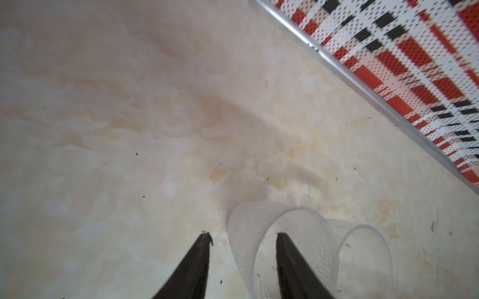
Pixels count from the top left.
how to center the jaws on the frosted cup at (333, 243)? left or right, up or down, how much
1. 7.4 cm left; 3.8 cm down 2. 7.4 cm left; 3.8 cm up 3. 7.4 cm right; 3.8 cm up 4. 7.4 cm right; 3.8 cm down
4
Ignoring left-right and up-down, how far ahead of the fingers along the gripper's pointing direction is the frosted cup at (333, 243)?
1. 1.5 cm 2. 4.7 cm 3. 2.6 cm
3
